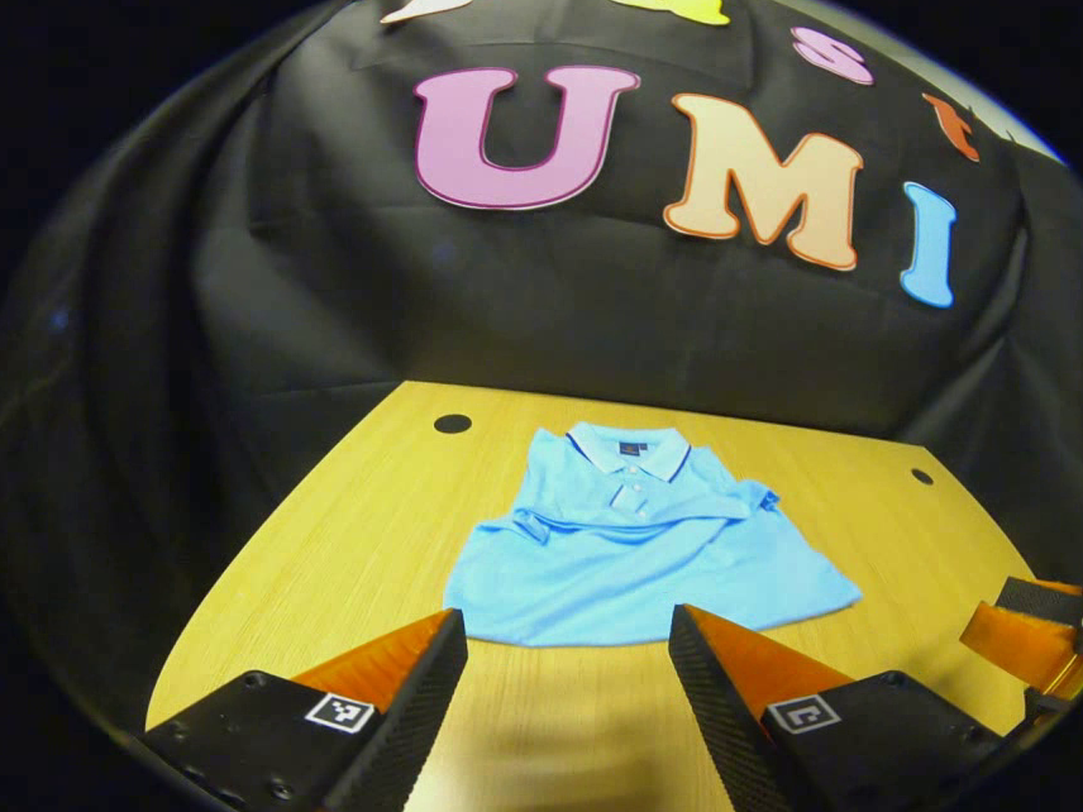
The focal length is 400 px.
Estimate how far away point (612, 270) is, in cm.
50.7
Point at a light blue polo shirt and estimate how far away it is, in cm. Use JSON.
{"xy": [633, 534], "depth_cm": 37.8}
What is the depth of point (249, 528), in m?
0.620
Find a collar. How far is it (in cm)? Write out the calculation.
Location: (594, 439)
Endpoints: (576, 448), (686, 456)
Apparent span = √((686 - 576)² + (456 - 448)²) = 110 px
Physical span ≈ 14.5 cm
Depth = focal length × physical span / apparent span = 400 × 14.5 / 110 = 52.7 cm
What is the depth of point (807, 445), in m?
0.590
